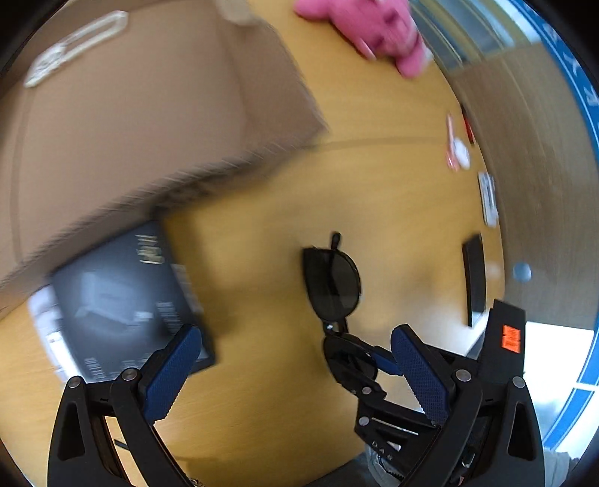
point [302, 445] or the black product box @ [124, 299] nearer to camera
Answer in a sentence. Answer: Between point [302, 445] and the black product box @ [124, 299], the one closer to the camera is the black product box @ [124, 299].
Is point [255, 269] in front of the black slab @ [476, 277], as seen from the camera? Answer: Yes
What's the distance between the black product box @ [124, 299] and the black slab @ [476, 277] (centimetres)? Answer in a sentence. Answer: A string stretched from the black product box @ [124, 299] to the black slab @ [476, 277] would measure 46.5 centimetres.
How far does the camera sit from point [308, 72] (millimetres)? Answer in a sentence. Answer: Looking through the camera, point [308, 72] is about 200 millimetres away.
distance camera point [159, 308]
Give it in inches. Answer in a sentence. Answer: The distance from the camera to point [159, 308] is 4.5 inches.
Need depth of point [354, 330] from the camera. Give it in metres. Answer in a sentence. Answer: Point [354, 330] appears at a camera distance of 0.219 metres.
